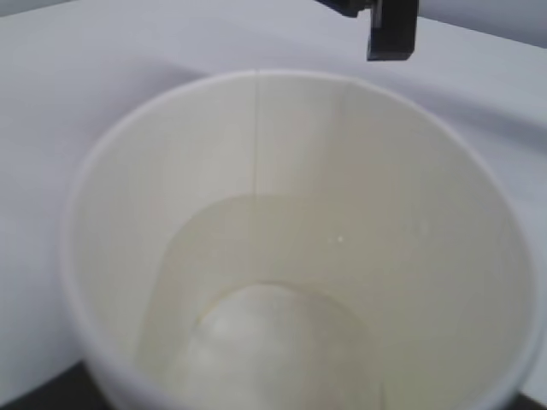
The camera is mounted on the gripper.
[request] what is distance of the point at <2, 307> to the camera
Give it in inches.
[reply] The point at <2, 307> sits about 6.0 inches away.
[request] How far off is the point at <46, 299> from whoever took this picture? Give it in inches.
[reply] 6.2 inches, roughly.
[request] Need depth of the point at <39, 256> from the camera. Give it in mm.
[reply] Around 174 millimetres.
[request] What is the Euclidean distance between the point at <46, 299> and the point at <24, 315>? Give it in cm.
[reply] Close to 0.9 centimetres.
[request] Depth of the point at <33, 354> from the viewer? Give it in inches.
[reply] Depth: 5.6 inches.
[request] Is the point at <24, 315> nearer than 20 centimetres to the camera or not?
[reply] Yes.
